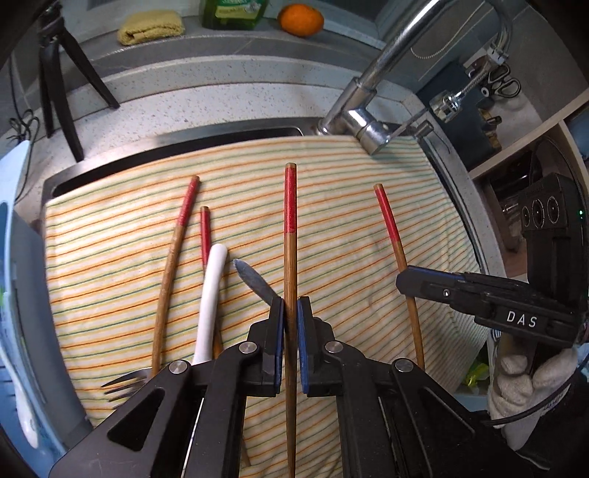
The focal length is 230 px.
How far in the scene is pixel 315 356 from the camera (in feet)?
0.247

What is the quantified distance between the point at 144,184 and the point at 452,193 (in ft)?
1.811

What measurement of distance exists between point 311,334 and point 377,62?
0.273m

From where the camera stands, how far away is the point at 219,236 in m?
0.172

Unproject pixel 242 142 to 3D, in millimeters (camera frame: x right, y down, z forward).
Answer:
(-46, -99, 201)

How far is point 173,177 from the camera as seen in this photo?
171mm

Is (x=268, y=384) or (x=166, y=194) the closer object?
(x=268, y=384)

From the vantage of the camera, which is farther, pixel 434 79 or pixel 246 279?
pixel 434 79

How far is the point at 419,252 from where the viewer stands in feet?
0.805

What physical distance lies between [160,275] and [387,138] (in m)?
0.279

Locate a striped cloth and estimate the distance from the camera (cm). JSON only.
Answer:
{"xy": [350, 221], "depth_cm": 22.0}

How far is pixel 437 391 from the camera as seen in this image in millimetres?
50

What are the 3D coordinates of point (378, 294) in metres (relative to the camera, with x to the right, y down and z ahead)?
(0.086, 0.049, 0.206)

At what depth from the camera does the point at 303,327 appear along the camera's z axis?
92 millimetres

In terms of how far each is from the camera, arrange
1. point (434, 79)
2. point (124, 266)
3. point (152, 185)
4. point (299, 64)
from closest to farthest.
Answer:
point (124, 266), point (152, 185), point (299, 64), point (434, 79)

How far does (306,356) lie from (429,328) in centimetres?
21.9

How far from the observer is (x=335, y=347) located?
0.079 metres

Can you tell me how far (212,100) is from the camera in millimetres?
257
